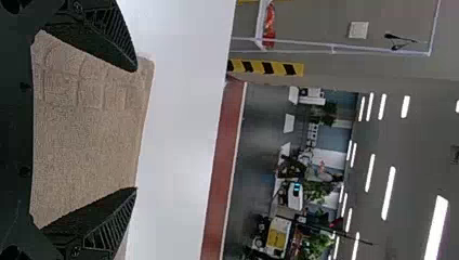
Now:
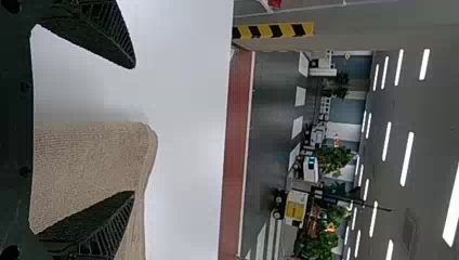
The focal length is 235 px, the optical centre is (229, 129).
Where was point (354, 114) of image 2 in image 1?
[340, 142]
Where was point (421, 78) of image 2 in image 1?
[403, 116]
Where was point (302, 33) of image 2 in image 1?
[293, 72]
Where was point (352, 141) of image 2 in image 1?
[337, 168]
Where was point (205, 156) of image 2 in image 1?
[186, 226]
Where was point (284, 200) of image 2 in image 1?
[267, 228]
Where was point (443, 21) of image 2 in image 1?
[420, 76]
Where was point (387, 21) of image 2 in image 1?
[371, 70]
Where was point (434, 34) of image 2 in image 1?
[413, 85]
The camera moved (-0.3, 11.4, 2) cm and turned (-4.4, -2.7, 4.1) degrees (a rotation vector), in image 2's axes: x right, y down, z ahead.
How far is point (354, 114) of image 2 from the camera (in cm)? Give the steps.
In image 1: (340, 142)
Lens distortion: small
Without the rotation = (340, 142) rotated by (4.4, 2.7, -4.1) degrees = (354, 115)
Parallax in y = 115 - 114 = 1 px, too small to triangulate
Estimated depth: about 1249.3 cm
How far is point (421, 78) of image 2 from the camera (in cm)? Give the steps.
In image 1: (403, 116)
Lens distortion: small
Without the rotation = (403, 116) rotated by (4.4, 2.7, -4.1) degrees = (420, 84)
Parallax in y = 84 - 78 = 6 px, too small to triangulate
Estimated depth: about 505.8 cm
